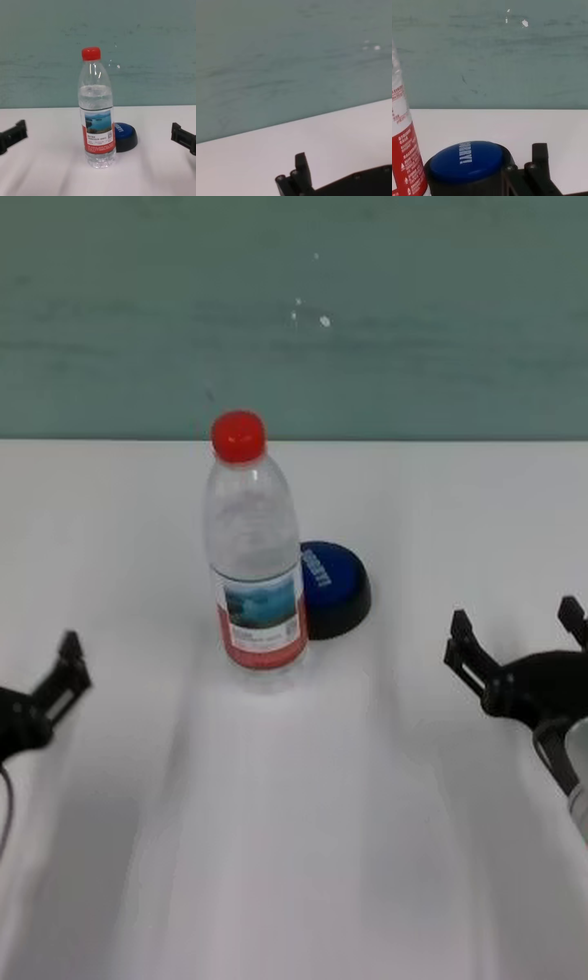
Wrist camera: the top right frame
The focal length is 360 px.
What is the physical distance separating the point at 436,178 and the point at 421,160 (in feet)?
0.114

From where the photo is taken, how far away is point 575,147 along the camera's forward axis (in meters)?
0.386

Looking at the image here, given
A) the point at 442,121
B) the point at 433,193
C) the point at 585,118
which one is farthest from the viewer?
the point at 442,121

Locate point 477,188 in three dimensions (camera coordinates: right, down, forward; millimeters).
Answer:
(-10, 72, 289)

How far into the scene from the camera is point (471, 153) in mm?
319

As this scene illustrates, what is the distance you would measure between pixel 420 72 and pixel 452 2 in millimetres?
123

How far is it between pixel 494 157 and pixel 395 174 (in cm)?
9.2

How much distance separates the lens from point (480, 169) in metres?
0.294

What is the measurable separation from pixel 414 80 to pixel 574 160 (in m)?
0.313

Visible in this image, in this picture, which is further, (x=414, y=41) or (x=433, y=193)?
(x=414, y=41)

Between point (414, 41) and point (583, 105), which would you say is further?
point (414, 41)

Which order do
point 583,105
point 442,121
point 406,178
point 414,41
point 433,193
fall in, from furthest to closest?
1. point 414,41
2. point 442,121
3. point 583,105
4. point 433,193
5. point 406,178

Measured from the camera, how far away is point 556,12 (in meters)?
0.460

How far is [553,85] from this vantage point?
0.495 m

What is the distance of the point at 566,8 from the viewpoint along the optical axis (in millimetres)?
453

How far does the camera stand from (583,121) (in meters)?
0.449

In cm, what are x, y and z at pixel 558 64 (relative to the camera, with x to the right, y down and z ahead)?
(9.3, -4.5, 48.2)

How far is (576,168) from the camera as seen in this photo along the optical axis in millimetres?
345

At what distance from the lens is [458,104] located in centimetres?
56.5

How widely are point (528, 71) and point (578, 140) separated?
0.460ft

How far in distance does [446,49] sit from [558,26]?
0.171m

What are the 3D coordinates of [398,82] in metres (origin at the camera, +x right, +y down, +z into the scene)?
(-0.060, -0.011, 0.248)
